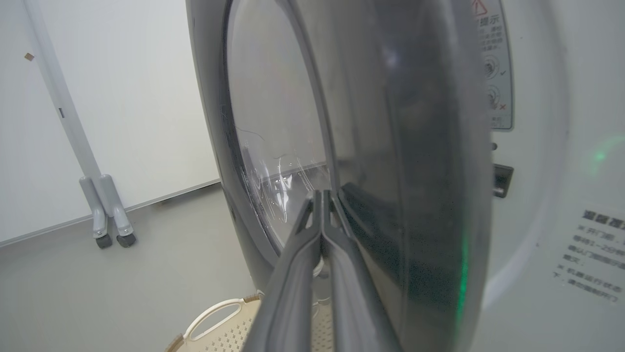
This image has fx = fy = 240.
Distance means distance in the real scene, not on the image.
how far away is point (107, 20) from point (55, 263)
Round it. ~38 inches.
how far away is point (174, 82) from point (39, 224)
Round it. ~33 inches.
how far away is point (102, 270) from point (49, 304)
Round it. ~6 inches.
